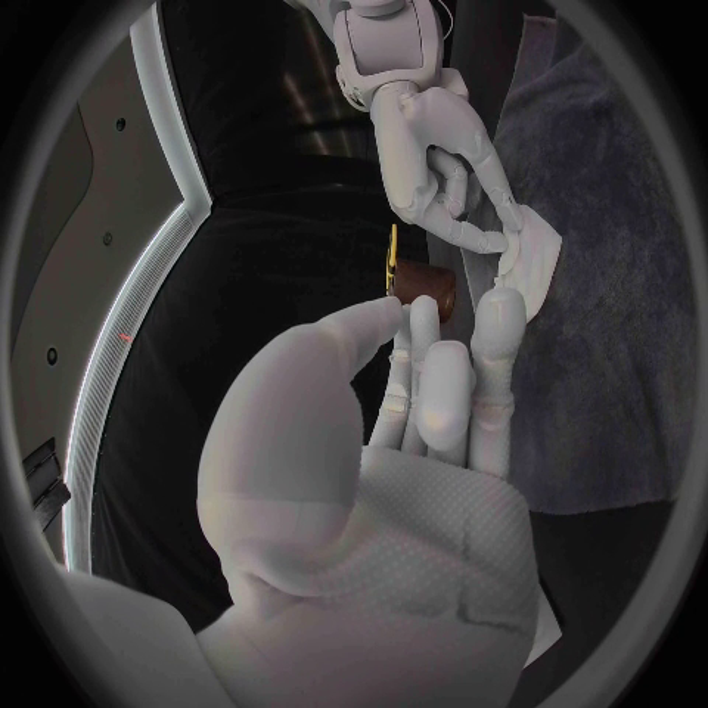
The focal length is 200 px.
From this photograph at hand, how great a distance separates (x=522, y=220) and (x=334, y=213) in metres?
1.165

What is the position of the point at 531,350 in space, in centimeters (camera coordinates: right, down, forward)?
(15.0, -0.3, 13.3)

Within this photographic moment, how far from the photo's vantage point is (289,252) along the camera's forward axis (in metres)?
1.007

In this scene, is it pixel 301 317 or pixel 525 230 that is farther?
pixel 301 317

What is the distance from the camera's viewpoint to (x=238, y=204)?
1150mm

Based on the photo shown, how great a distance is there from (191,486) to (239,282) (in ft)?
2.597

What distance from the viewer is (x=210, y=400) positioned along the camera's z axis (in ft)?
2.209

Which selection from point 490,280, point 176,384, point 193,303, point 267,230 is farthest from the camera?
point 267,230

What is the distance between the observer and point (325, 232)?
1.066m

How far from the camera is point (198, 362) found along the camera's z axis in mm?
730

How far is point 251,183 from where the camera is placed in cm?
104.7

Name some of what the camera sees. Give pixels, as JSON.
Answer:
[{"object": "mask", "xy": [531, 258]}]

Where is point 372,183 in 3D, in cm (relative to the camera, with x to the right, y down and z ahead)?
(9.4, -80.6, 102.2)

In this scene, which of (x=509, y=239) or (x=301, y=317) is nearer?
(x=509, y=239)

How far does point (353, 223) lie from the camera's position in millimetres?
1091

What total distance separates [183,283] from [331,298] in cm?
90.8

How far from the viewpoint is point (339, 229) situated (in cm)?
107.5

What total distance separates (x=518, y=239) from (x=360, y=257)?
36.40 inches
